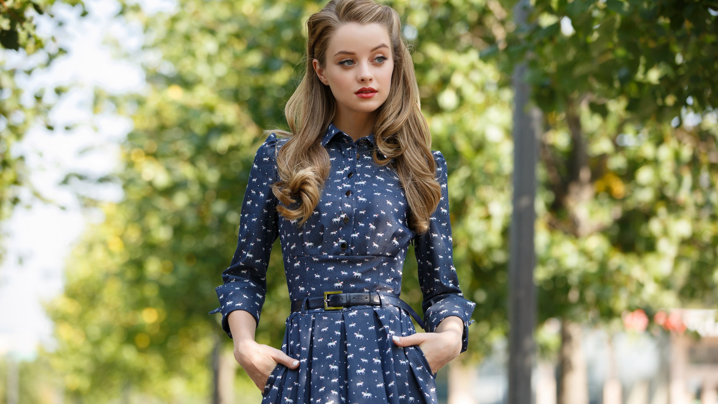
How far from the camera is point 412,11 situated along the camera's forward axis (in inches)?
575

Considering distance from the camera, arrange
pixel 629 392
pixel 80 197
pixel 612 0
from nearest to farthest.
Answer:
pixel 612 0 < pixel 80 197 < pixel 629 392

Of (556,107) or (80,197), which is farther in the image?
(80,197)

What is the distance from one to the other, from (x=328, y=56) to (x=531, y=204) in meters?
7.58

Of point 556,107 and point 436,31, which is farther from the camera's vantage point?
point 436,31

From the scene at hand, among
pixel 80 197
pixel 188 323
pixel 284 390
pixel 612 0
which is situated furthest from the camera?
pixel 188 323

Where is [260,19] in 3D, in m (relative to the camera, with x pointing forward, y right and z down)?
(17.53, -1.14, -2.11)

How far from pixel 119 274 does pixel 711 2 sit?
1720 cm

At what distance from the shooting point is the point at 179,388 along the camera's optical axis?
5300cm

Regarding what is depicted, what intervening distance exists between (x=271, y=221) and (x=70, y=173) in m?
9.56

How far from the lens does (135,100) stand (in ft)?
56.3

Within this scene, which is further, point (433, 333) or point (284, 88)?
point (284, 88)

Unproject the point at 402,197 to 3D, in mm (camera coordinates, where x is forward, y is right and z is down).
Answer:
(4238, 121, -12)

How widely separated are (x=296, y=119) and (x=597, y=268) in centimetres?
1087

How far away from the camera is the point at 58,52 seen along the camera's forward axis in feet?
27.1

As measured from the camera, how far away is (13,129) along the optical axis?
33.0 feet

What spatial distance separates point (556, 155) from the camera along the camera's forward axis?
18.0m

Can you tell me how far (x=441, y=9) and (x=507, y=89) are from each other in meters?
1.16

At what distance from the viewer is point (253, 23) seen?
60.5 ft

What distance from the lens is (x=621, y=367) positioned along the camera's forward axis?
180 ft

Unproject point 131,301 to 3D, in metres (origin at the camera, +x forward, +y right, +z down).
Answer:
(29.25, -4.38, 1.91)

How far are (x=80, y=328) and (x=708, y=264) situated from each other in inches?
1382

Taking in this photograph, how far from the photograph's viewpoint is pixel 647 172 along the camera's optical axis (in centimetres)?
1555
